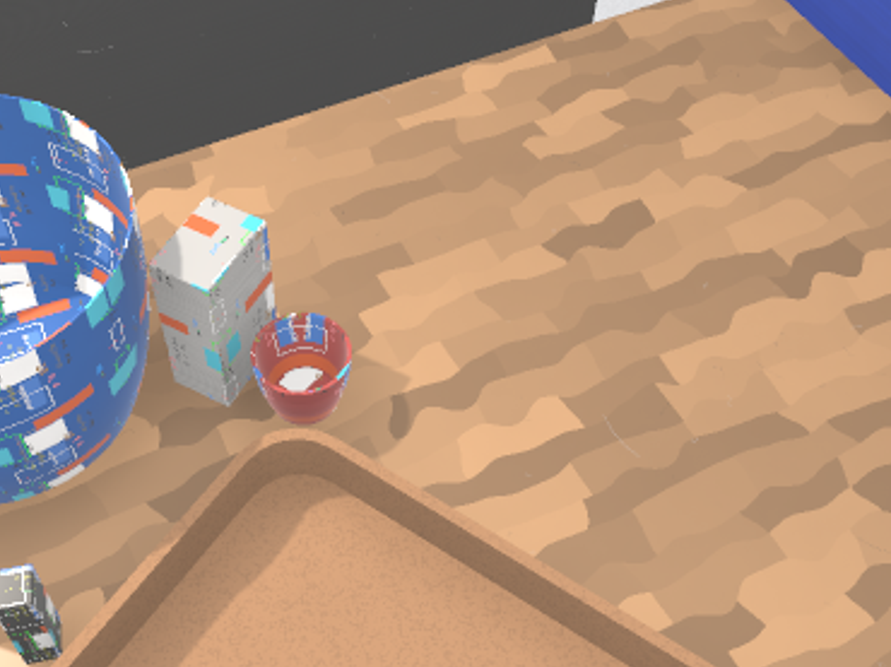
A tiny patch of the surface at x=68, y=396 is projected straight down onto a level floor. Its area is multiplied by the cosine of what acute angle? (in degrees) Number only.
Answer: 87
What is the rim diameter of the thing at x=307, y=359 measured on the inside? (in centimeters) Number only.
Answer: 6.0
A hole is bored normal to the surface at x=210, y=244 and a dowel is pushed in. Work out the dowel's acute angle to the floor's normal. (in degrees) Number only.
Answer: 0
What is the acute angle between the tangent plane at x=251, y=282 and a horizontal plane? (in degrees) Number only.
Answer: 90
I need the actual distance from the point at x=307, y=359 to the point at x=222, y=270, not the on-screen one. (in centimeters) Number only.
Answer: 12.7
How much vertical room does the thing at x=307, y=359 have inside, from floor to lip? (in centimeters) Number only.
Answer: 5.1
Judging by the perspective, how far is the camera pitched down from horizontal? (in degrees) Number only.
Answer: 54
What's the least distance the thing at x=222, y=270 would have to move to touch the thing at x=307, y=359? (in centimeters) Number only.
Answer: 0.8
